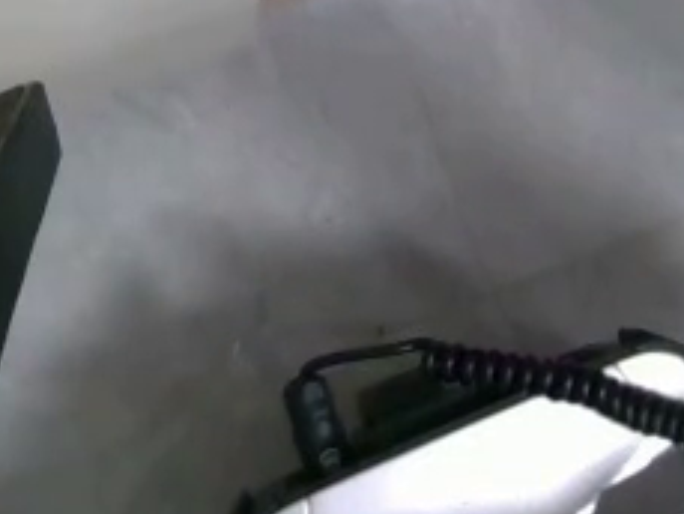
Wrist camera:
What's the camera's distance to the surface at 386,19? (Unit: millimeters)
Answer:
Depth: 763 millimeters.
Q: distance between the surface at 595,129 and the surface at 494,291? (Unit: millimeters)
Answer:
Around 158 millimeters.
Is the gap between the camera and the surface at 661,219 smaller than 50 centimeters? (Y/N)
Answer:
N
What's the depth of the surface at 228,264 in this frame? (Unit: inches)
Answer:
Maybe 29.2 inches.
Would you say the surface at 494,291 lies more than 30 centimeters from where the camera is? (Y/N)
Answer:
Y
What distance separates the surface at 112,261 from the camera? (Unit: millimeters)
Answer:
Close to 728 millimeters.
